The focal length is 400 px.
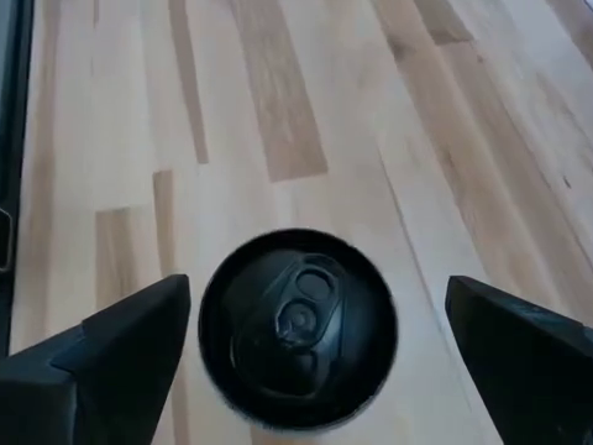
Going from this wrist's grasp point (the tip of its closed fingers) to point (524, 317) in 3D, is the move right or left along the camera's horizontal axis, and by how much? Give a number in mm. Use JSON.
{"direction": "right", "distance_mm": 38}

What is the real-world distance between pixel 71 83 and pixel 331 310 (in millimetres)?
337

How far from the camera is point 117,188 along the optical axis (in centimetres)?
29.7

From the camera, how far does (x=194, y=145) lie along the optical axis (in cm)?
31.6

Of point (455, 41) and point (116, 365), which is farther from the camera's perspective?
point (455, 41)

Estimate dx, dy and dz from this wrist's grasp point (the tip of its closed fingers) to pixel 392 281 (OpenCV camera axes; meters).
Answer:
(0.059, 0.021, 0.168)

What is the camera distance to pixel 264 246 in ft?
0.394

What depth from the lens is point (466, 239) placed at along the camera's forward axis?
29.3cm

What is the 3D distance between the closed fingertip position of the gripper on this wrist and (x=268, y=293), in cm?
1.6

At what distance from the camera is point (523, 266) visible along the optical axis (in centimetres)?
28.7

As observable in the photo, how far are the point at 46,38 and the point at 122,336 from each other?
39.8 cm

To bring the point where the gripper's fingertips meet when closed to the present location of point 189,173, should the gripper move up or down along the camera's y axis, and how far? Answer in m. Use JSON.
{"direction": "up", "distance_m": 0.057}

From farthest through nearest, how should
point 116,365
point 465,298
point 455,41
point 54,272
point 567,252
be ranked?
point 455,41
point 567,252
point 54,272
point 465,298
point 116,365

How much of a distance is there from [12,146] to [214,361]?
11.85 inches

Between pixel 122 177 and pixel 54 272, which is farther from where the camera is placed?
pixel 122 177

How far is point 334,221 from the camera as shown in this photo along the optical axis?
0.294m

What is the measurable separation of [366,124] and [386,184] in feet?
0.191

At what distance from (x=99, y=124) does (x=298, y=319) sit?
0.939 ft

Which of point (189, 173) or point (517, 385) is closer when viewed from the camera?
point (517, 385)

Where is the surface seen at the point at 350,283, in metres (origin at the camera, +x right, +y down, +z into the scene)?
(0.015, 0.018, 0.116)

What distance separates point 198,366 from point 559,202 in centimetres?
28.9

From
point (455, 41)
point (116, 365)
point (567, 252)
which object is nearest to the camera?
point (116, 365)

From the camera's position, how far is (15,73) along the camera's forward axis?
0.339m

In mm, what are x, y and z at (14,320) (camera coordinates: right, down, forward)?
(-184, 64, 253)

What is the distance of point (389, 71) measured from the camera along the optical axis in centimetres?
35.9

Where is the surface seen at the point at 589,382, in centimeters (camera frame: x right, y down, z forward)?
(4.6, 2.5, 6.4)

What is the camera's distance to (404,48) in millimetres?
372
